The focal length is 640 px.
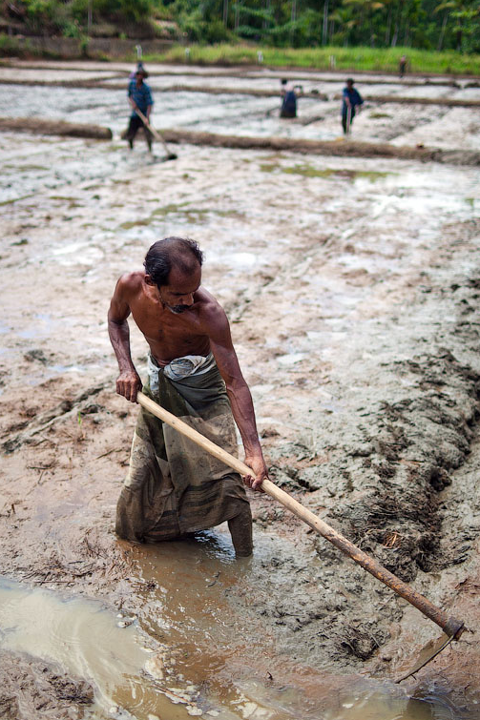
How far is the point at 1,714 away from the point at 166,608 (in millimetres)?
707

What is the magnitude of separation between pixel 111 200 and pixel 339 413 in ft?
18.7

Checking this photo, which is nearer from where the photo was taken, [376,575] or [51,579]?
[376,575]

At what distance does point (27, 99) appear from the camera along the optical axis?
1778cm

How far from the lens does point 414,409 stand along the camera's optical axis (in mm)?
3897

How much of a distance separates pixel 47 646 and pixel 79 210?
6.49m

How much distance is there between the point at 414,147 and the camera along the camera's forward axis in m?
11.8

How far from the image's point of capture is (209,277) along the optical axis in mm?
6107

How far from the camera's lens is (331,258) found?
21.6ft

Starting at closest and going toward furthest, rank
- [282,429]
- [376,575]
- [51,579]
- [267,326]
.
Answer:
[376,575]
[51,579]
[282,429]
[267,326]

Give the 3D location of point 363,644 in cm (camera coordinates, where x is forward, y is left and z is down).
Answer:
(246, -47, 109)

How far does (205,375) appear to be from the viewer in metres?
2.73

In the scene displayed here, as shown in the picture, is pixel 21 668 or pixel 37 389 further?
pixel 37 389

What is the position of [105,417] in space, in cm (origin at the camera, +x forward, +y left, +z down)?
(395, 83, 35)

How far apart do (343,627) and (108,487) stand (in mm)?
1418

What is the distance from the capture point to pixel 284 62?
2855cm

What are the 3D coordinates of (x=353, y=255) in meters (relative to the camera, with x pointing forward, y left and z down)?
(6.69, -1.19, -1.10)

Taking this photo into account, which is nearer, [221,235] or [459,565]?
[459,565]

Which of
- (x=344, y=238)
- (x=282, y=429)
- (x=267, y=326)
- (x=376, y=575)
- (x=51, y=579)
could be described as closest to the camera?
(x=376, y=575)

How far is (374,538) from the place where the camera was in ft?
9.62

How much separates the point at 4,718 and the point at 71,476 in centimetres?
140

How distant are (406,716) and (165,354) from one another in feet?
5.34

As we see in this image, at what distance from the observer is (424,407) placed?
3.91 metres
